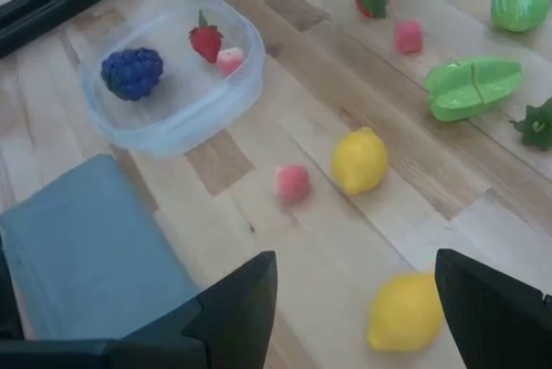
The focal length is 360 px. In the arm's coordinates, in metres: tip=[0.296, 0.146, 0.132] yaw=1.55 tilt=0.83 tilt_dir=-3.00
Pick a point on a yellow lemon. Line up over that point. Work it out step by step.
Yellow lemon: at (407, 314)
Spot straight below the gripper: (376, 319)
Gap right in the image ≈ 0.018 m
Gap up in the image ≈ 0.001 m
Image right, in the arm's axes = (cos(yaw), sin(yaw)) = (cos(1.55), sin(1.55)) = (0.021, 1.000)
Image up, in the arm's axes = (-sin(yaw), cos(yaw)) = (-1.000, 0.021)
Move = gap right * image right + gap up * image up = 0.018 * (0.021, 1.000) + 0.001 * (-1.000, 0.021) = (-0.001, 0.018) m
New position = tip + move = (0.296, 0.146) + (-0.001, 0.018) = (0.295, 0.164) m
Length of the move = sqrt((-0.001)^2 + 0.018^2) = 0.018 m
Lined up before moving (within 0.02 m)? 0.018 < 0.02, so yes
